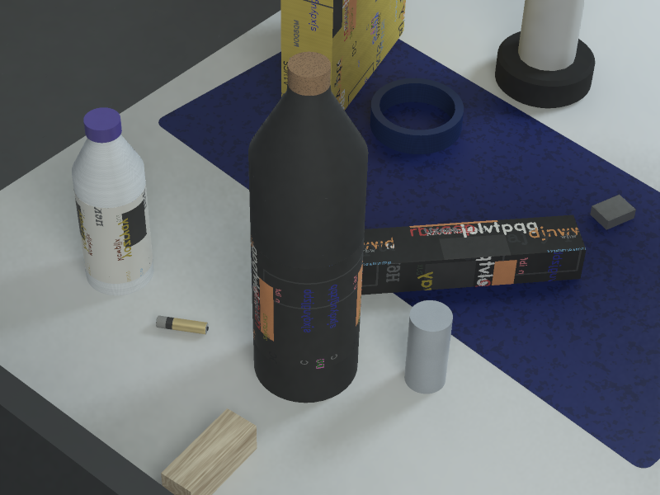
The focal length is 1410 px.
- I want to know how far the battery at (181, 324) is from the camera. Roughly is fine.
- about 1.2m
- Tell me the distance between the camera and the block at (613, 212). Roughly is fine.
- about 1.3m
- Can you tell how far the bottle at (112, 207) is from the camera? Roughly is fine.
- about 1.2m
